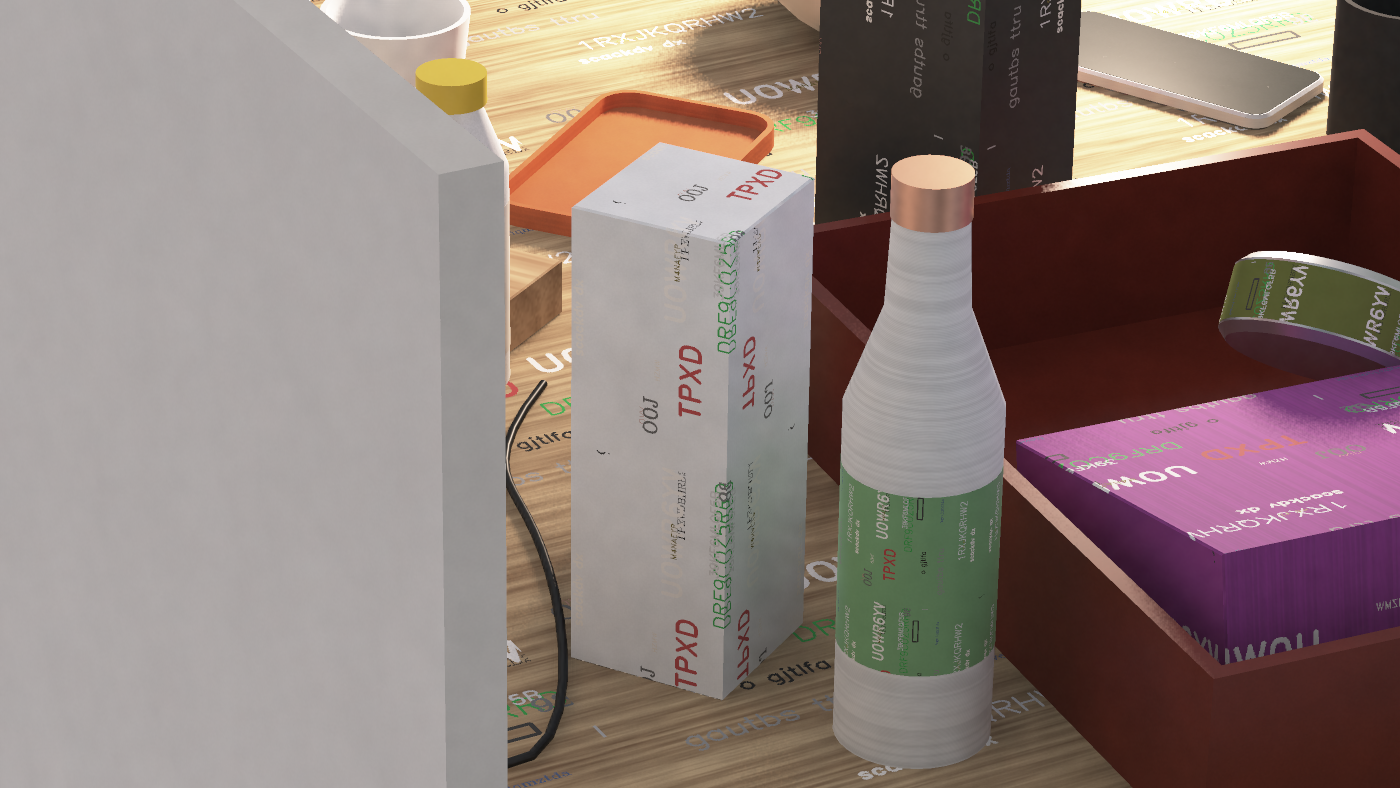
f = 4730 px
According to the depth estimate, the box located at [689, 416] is 1.76m from the camera.
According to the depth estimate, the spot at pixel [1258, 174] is 2.09m from the camera.
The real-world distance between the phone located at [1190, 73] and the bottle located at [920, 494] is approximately 0.67m.
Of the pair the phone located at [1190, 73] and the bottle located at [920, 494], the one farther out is the phone.
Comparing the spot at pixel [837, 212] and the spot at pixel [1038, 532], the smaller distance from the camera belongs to the spot at pixel [1038, 532].
